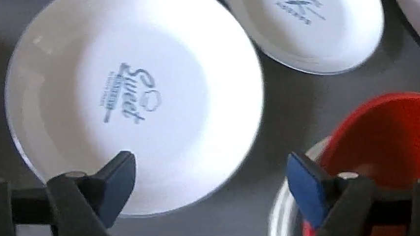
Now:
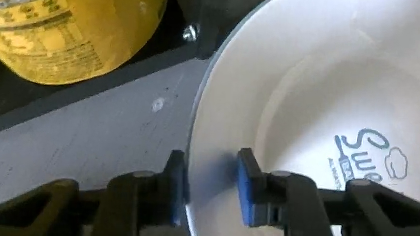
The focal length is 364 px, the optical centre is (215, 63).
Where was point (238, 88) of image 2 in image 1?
[69, 10]
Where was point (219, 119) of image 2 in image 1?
[52, 18]
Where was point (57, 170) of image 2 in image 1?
out of view
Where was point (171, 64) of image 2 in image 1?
out of view
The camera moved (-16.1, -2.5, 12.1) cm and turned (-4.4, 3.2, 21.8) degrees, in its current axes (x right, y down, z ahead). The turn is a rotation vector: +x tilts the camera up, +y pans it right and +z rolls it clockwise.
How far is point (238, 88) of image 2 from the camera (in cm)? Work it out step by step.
Same point in image 1: (69, 10)
Lens distortion: too large to triangulate
Depth ~ 15.8 cm
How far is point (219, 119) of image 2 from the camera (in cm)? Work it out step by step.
Same point in image 1: (52, 18)
Lens distortion: too large to triangulate
Depth ~ 15.0 cm
